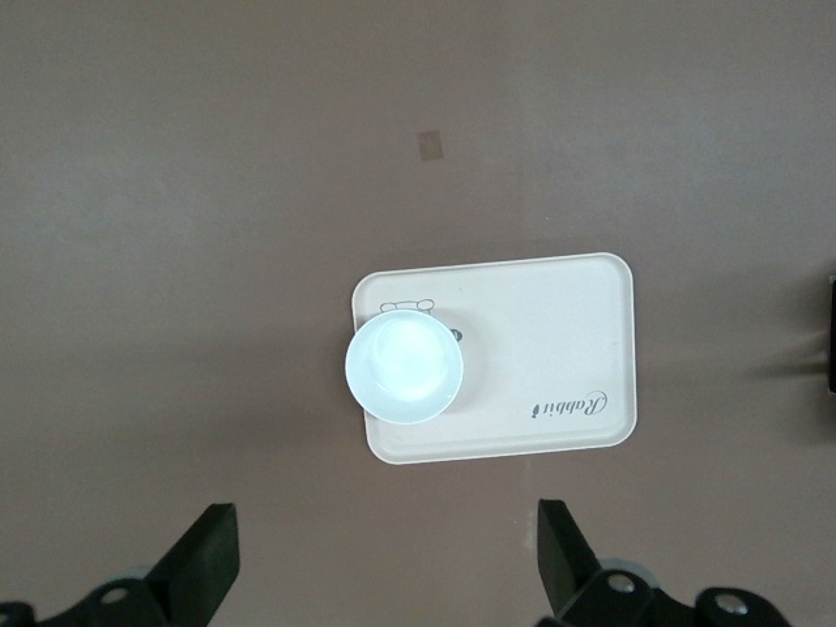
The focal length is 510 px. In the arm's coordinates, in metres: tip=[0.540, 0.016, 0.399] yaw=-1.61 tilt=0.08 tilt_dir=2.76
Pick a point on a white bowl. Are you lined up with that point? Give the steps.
White bowl: pixel (405, 366)
Where the gripper would land: (421, 322)
Gap right in the picture ≈ -0.019 m
Gap up in the picture ≈ -0.050 m
Picture right, in the arm's axes = (cos(yaw), sin(yaw)) = (cos(-1.61), sin(-1.61)) = (-0.039, -0.999)
Picture up, in the arm's axes = (-sin(yaw), cos(yaw)) = (0.999, -0.039)
Move = gap right × picture right + gap up × picture up = -0.019 × (-0.039, -0.999) + (-0.050) × (0.999, -0.039) = (-0.049, 0.021) m
New position = tip + move = (0.540, 0.016) + (-0.049, 0.021) = (0.491, 0.037) m
Length of the move = √((-0.049)² + 0.021²) = 0.053 m
Lined up (within 0.02 m)? 0.053 ≥ 0.02, so no
